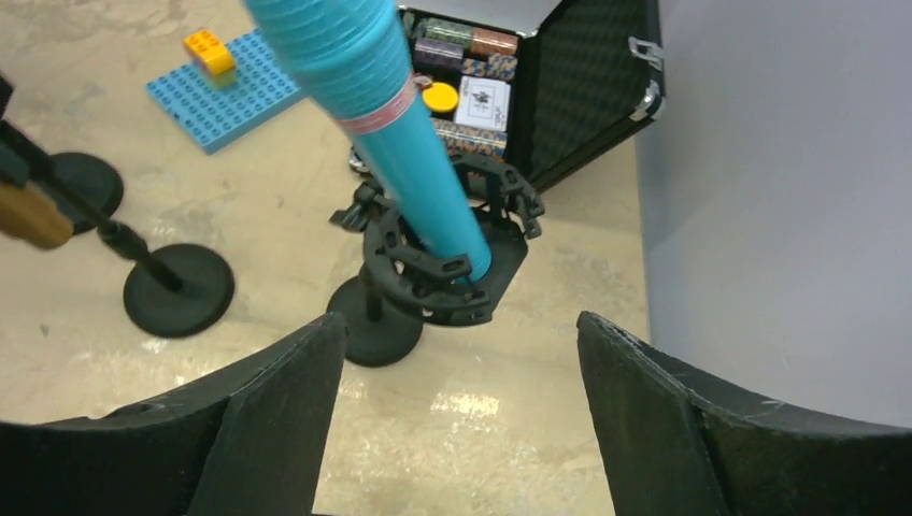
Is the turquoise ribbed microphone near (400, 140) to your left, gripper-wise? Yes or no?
Yes

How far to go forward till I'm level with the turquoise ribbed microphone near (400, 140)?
About 81mm

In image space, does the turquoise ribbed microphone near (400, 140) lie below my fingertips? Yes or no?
No

